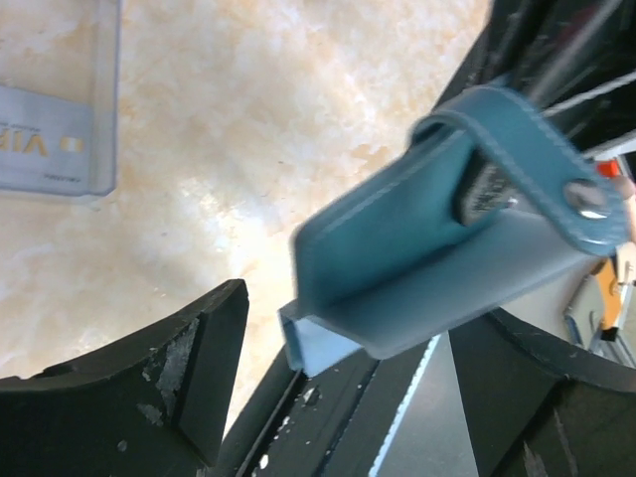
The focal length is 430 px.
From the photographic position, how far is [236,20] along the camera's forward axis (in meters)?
0.350

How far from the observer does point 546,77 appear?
113 millimetres

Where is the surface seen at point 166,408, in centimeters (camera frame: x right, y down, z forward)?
(-3.0, 3.4, 8.7)

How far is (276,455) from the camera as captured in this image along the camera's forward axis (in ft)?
1.174

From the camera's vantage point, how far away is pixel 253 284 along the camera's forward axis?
1.155ft

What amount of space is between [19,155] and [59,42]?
7.9 centimetres

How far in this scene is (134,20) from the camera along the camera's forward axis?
1.001ft

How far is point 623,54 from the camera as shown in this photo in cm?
12.8

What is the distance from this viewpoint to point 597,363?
0.263ft

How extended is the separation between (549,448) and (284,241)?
0.309 m

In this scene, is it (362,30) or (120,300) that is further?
(362,30)

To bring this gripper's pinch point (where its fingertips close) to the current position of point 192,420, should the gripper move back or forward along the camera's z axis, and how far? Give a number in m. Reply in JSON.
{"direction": "back", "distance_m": 0.047}

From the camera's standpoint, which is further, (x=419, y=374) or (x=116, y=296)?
(x=419, y=374)

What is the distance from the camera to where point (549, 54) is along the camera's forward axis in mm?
112

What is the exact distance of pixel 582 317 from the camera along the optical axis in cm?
65.2

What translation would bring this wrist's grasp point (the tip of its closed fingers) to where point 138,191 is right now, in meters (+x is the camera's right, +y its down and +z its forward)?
(-0.133, -0.052, 0.155)

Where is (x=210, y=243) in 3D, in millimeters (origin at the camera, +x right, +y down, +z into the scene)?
(-81, 4, 332)

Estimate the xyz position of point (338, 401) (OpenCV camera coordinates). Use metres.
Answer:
(0.019, 0.151, 0.396)

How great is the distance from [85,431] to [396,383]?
407 millimetres

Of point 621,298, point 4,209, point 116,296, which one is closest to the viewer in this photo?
point 4,209

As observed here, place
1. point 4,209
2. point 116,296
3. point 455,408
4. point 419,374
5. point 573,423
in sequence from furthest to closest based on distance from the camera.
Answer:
point 455,408 > point 419,374 > point 116,296 > point 4,209 > point 573,423

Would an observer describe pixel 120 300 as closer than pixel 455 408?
Yes

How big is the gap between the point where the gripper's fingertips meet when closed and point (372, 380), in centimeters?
29.6

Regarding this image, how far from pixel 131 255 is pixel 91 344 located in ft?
0.201

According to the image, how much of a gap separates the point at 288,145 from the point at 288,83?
5.5 cm

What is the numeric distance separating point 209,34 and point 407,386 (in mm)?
376

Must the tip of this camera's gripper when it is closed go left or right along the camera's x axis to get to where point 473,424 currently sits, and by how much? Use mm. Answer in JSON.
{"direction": "right", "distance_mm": 34}
